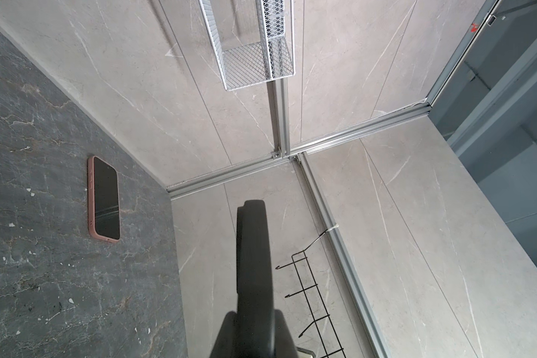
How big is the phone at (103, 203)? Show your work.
True span ~ 15.0 cm
Edges: (102, 160), (104, 240)
Span in the image = sqrt((104 - 102)**2 + (240 - 160)**2) = 80 px
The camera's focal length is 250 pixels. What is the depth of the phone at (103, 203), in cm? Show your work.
Depth = focal length * true span / span in the image = 250 * 15.0 / 80 = 46.9 cm
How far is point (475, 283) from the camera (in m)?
0.666
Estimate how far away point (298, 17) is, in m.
0.504
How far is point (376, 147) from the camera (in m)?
0.871
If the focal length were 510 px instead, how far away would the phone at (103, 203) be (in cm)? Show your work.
Depth = focal length * true span / span in the image = 510 * 15.0 / 80 = 95.6 cm
